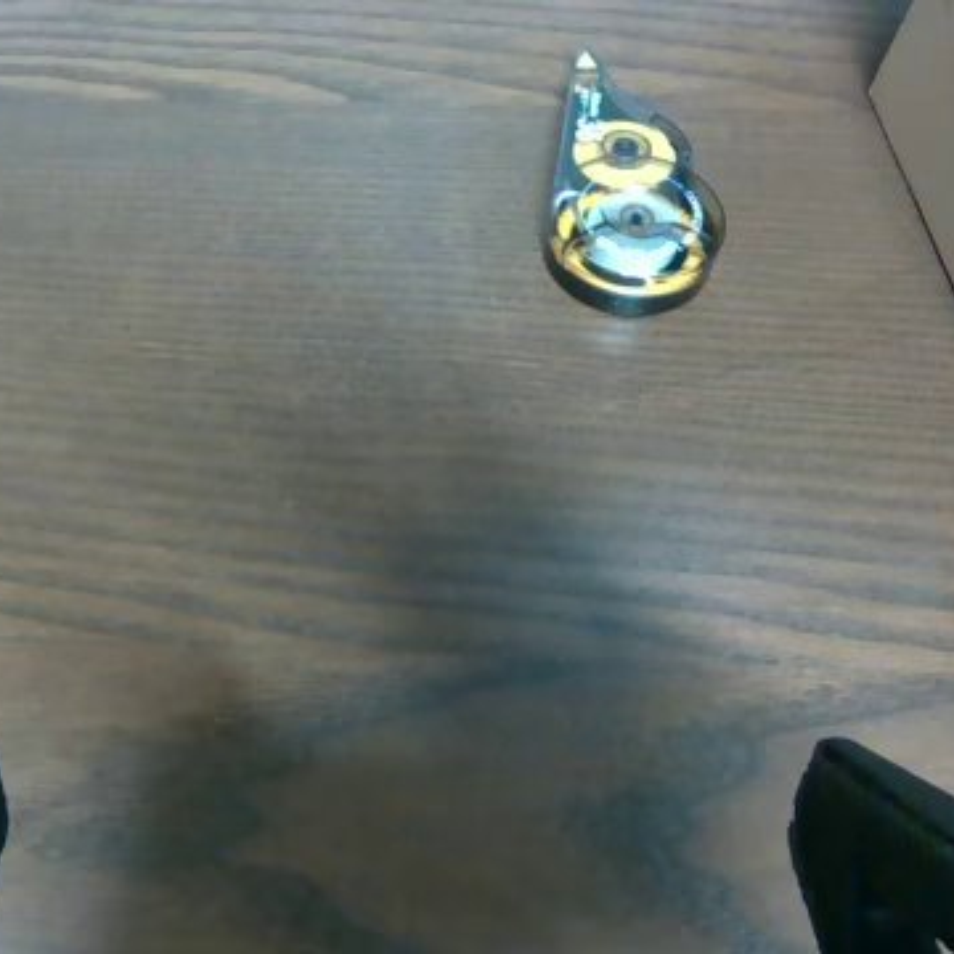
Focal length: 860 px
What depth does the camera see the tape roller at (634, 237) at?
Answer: 23 centimeters
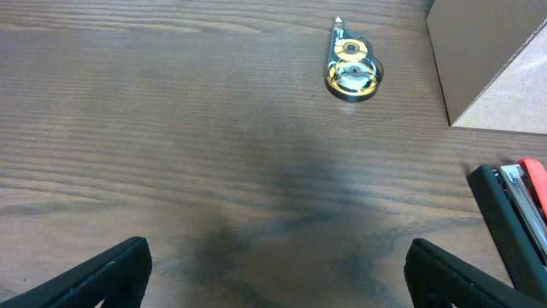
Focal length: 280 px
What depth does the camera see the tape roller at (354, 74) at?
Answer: 23 centimeters
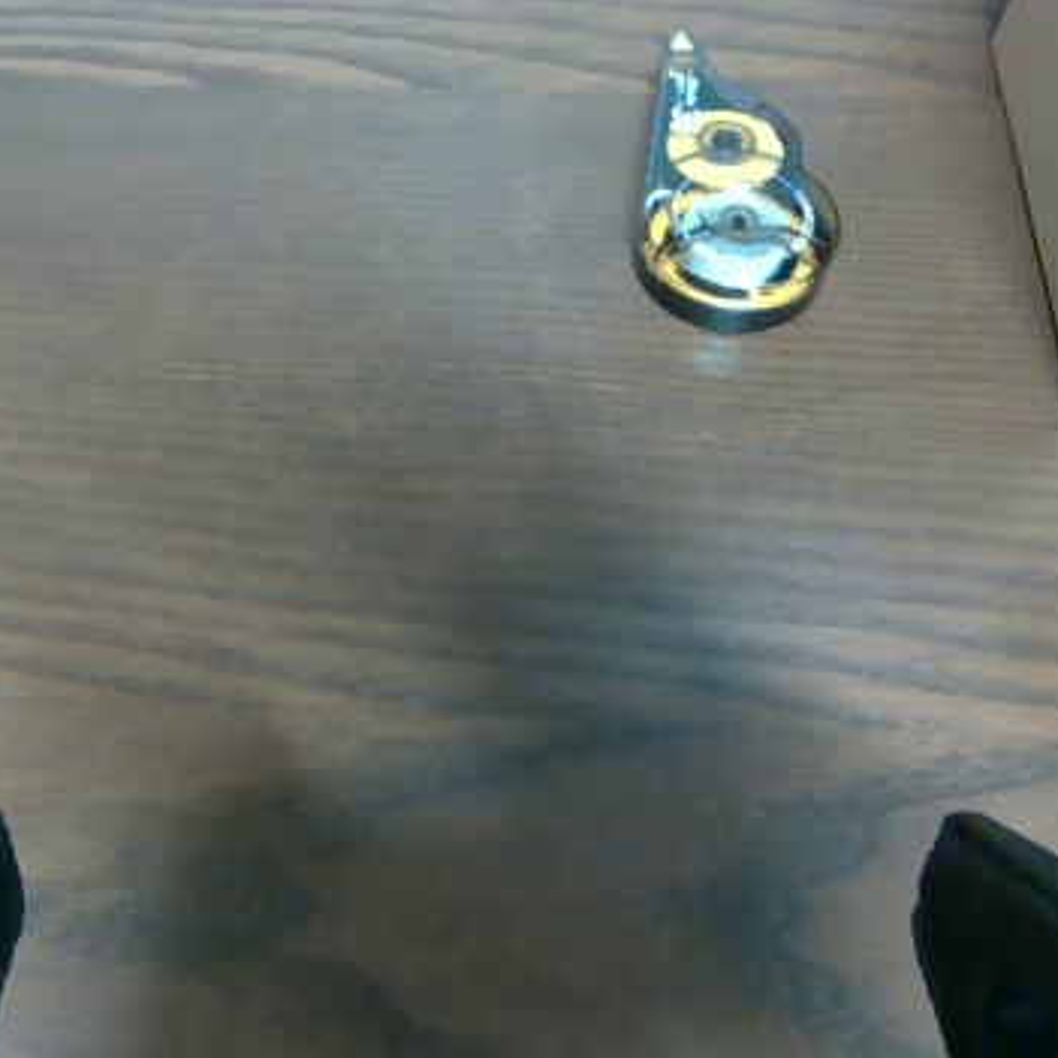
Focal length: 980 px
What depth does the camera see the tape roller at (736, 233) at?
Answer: 23 centimeters
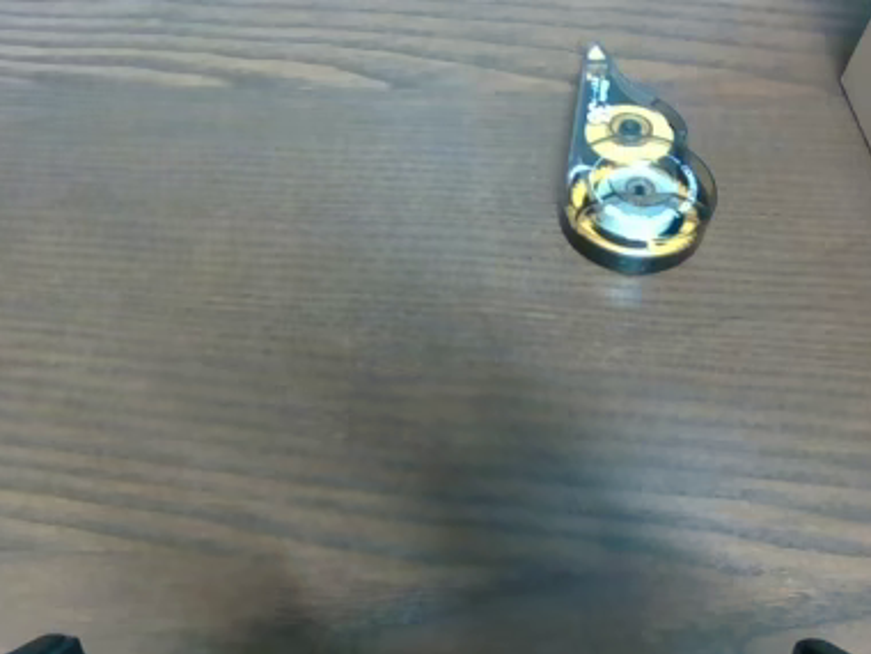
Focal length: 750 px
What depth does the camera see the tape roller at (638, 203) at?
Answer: 23 centimeters
